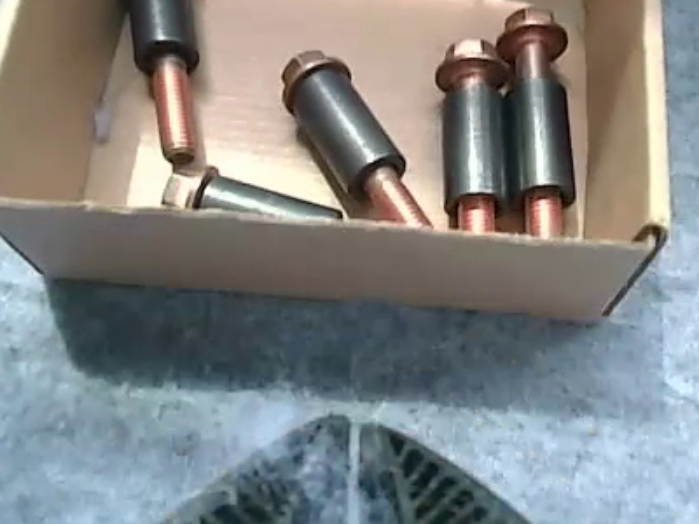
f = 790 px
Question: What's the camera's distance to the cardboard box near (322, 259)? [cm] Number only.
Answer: 18.3

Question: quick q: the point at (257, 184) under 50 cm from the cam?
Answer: yes

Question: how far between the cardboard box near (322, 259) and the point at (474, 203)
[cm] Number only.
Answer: 4.7

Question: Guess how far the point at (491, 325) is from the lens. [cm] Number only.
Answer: 20.6

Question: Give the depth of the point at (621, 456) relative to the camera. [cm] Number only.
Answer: 19.1

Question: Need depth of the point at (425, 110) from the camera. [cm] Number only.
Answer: 23.3

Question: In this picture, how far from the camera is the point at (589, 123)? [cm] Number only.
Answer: 22.6

